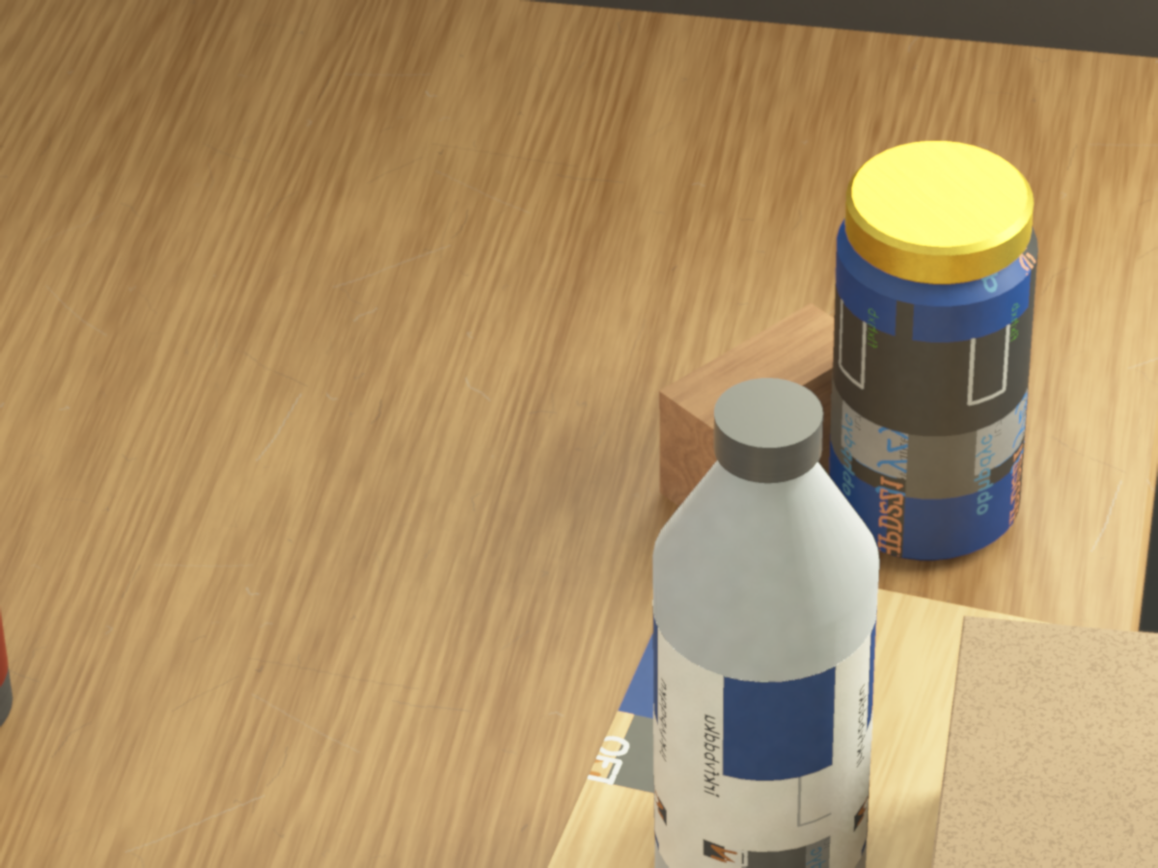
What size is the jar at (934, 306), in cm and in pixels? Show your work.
Real size ≈ 13.9 cm
Opposite edges: (927, 560), (940, 141)
Size in pixels = √((940 − 927)² + (560 − 141)²) = 419 px
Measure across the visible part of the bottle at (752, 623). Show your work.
Real size ≈ 6.3 cm
Opposite edges: (653, 623), (875, 623)
Size in pixels = 875 − 653 = 222 px
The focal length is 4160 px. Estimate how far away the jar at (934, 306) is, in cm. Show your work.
Depth = focal length × real size / size in pixels = 4160 × 13.9 / 419 = 138.0 cm
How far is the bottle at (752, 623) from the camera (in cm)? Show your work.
Depth = focal length × real size / size in pixels = 4160 × 6.3 / 222 = 118.1 cm
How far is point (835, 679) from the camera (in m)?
1.178
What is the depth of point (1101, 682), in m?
1.216
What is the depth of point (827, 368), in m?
1.375
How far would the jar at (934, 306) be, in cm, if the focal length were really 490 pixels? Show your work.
Depth = focal length × real size / size in pixels = 490 × 13.9 / 419 = 16.3 cm
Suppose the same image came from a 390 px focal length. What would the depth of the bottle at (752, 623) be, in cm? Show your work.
Depth = focal length × real size / size in pixels = 390 × 6.3 / 222 = 11.1 cm
